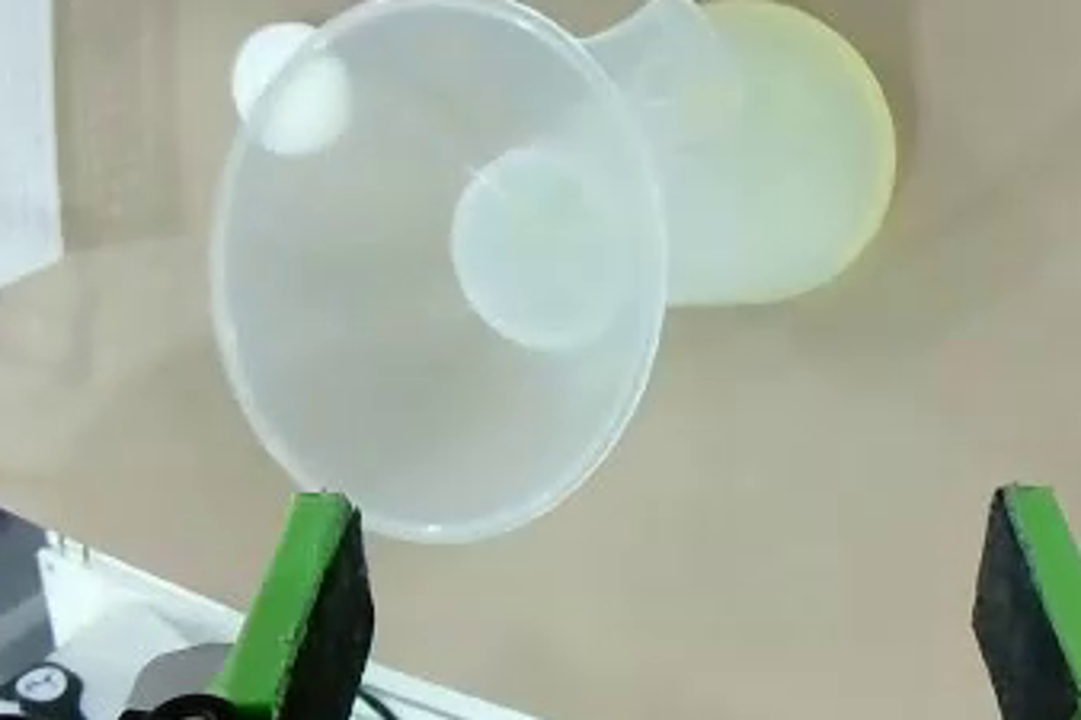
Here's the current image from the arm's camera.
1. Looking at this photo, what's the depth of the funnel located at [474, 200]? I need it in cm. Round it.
I'd estimate 26cm.
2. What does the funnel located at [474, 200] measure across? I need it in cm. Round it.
Around 8cm across.
